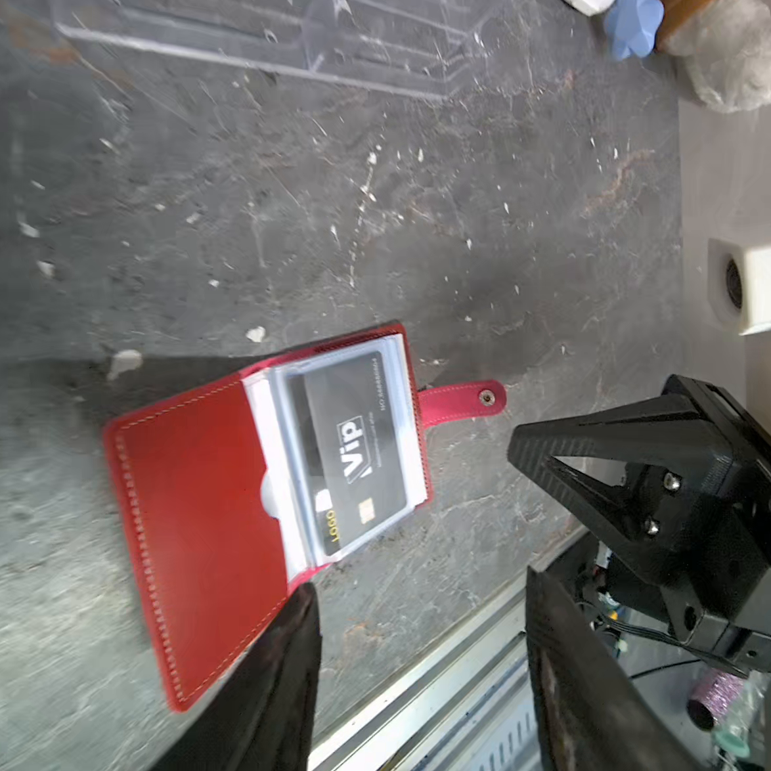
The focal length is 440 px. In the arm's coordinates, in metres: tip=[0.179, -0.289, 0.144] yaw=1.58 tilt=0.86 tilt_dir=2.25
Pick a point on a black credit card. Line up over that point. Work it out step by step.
Black credit card: pixel (343, 410)
Going straight down, the gripper lands at: (228, 496)
Gap right in the image ≈ 0.057 m
Gap up in the image ≈ 0.029 m
Image right, in the arm's axes = (cos(yaw), sin(yaw)) = (cos(1.58), sin(1.58)) = (-0.009, 1.000)
Image up, in the arm's axes = (-sin(yaw), cos(yaw)) = (-1.000, -0.009)
Move = gap right * image right + gap up * image up = 0.057 * (-0.009, 1.000) + 0.029 * (-1.000, -0.009) = (-0.030, 0.057) m
Target = tip + move = (0.179, -0.289) + (-0.030, 0.057) = (0.149, -0.232) m
Distance to move = sqrt((-0.030)^2 + 0.057^2) = 0.064 m
Lined up already (within 0.02 m)? 0.064 >= 0.02, so no
